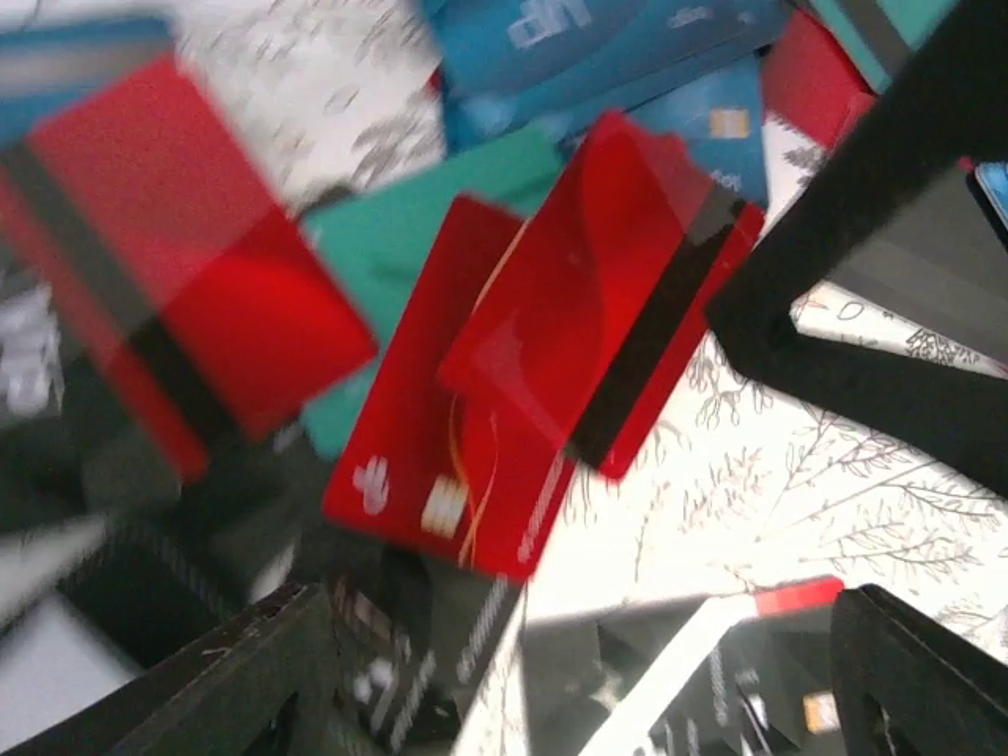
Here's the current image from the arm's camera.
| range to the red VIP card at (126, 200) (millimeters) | 159 |
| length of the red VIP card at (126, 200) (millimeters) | 89 |
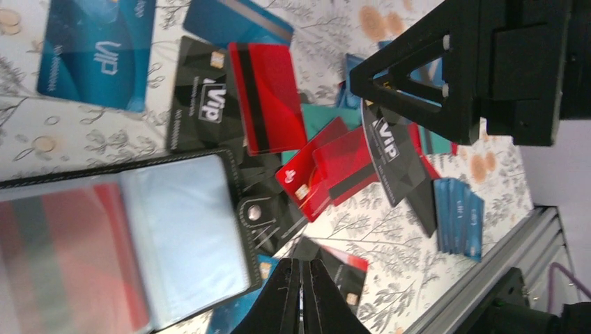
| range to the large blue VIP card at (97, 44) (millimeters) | 182 |
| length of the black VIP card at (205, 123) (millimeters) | 77 |
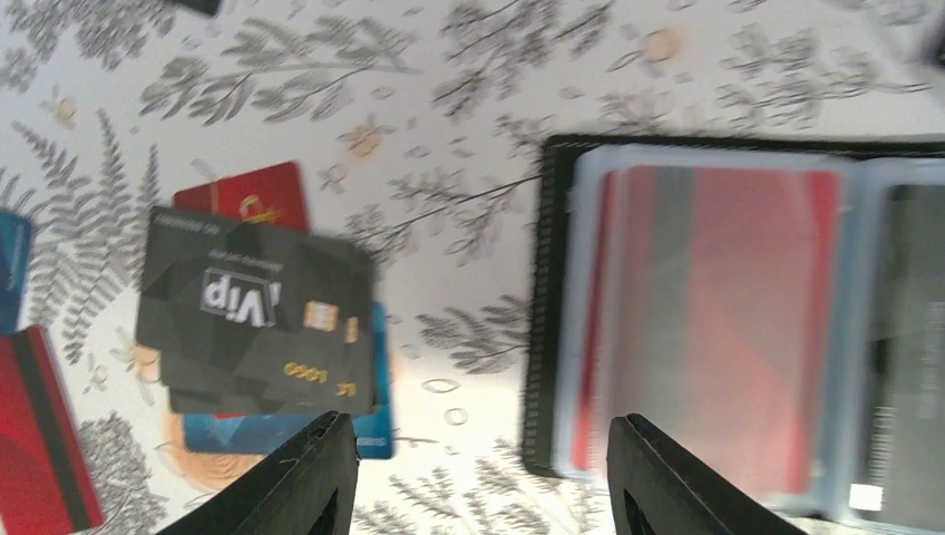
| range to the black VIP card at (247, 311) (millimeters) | 170 |
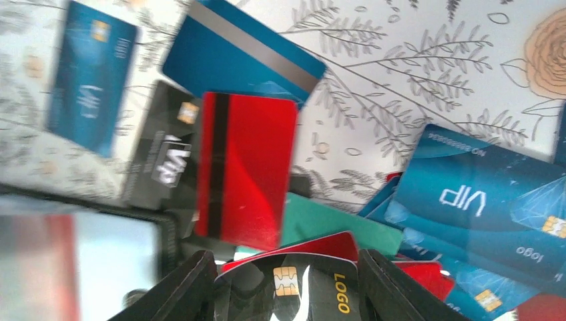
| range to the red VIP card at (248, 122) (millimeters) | 160 |
